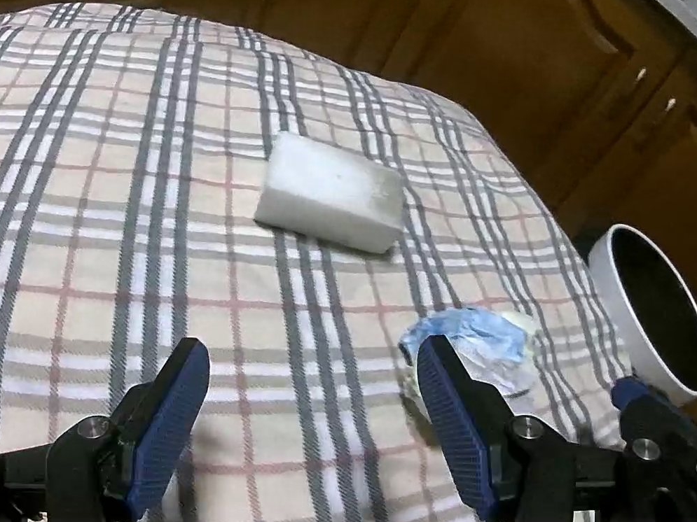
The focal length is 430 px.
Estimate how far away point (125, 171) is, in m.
0.22
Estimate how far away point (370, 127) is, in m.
0.33
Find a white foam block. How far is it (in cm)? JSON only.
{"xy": [323, 192], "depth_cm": 22.3}
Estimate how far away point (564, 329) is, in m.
0.27
